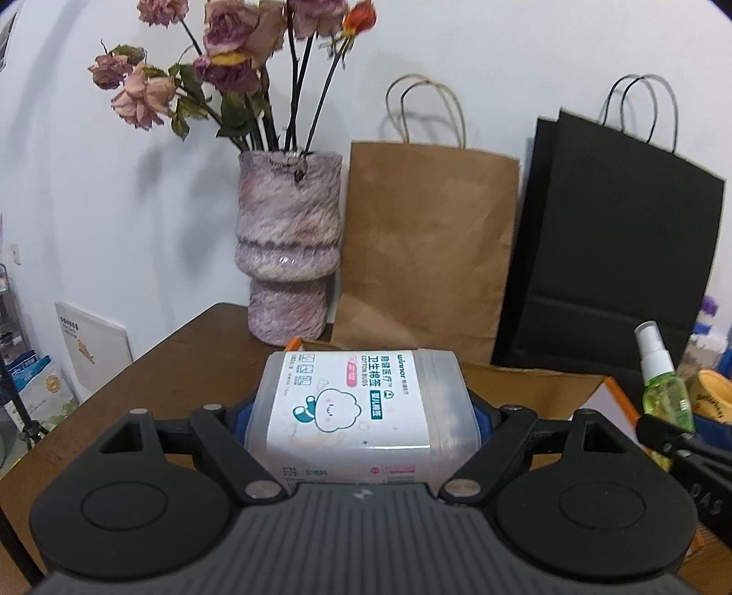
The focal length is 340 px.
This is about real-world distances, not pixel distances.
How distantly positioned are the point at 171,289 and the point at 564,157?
0.66m

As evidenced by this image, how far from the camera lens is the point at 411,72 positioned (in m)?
0.36

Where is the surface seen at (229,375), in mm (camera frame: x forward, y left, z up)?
(356, 150, -78)

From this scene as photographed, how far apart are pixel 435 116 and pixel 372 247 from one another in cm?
18.8

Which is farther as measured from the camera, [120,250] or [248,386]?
[120,250]

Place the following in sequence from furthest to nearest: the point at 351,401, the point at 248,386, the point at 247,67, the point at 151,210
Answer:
the point at 151,210, the point at 248,386, the point at 247,67, the point at 351,401

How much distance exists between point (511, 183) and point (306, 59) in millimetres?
252

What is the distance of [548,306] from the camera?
1.050 ft

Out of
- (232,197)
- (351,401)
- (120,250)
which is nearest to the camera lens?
(351,401)

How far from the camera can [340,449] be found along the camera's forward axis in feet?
0.30

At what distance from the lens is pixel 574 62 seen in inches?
11.53

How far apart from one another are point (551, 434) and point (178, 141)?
616 millimetres

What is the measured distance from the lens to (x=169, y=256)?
55.5 centimetres

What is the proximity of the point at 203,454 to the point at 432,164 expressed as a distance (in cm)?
35.7

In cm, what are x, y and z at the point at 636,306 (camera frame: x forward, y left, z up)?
(29.0, -30.1, -0.1)

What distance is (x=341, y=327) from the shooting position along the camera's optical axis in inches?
17.18

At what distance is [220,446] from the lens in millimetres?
73

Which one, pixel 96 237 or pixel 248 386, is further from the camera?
pixel 96 237

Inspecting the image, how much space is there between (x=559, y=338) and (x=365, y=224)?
0.848ft

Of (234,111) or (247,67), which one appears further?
(234,111)

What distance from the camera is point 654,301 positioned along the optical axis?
28.1 cm

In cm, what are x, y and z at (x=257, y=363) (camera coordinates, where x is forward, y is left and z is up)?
(38.4, 12.5, -6.7)

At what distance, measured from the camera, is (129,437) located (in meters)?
0.07
